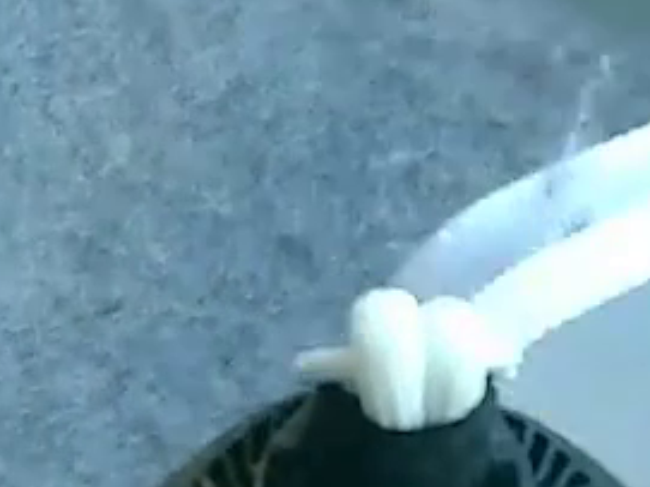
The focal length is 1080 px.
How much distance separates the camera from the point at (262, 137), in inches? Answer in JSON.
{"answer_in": 10.4}
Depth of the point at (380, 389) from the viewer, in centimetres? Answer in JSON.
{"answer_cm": 11.3}
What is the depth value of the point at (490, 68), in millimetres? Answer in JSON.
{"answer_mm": 275}
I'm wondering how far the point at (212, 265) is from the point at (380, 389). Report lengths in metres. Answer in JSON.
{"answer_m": 0.141}
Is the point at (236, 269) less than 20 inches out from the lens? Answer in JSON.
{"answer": true}
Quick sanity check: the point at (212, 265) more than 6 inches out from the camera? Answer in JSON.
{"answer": true}
